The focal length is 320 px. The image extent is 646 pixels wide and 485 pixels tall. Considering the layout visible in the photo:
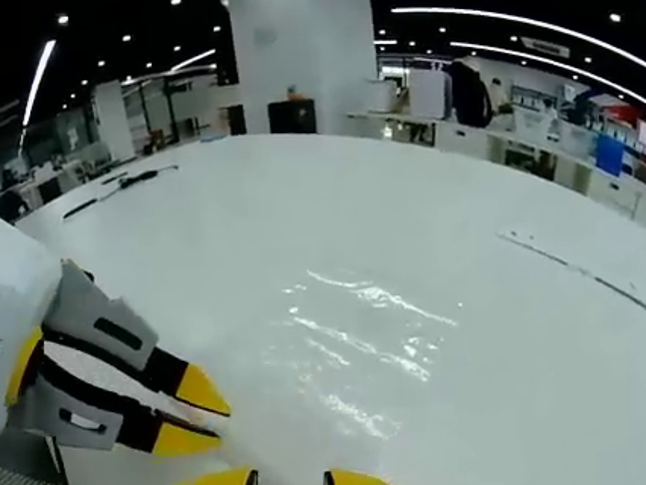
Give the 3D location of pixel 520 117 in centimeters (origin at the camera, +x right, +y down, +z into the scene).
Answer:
(125.0, -86.0, 164.5)

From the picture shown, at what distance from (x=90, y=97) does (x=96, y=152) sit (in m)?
1.01

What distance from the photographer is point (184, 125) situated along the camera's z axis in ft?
15.49

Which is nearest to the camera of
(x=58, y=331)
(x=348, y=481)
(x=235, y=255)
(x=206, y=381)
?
(x=348, y=481)

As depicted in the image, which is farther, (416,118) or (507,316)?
(416,118)

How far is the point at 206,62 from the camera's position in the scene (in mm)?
4547

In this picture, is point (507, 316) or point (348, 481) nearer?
point (348, 481)

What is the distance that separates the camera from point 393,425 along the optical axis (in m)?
0.19

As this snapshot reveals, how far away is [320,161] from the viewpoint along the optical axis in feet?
2.79

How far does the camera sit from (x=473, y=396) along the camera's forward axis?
7.94 inches

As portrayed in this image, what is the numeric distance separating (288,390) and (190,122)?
5443 millimetres

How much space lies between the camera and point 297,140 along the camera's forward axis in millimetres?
1235

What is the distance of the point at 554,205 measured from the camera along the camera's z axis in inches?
23.86

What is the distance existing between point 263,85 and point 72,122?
152.48 inches

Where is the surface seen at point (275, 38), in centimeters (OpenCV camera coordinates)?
(-28.9, -152.4, 198.7)

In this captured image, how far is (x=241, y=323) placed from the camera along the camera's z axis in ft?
0.93

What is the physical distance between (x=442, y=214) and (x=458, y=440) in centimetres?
39.5
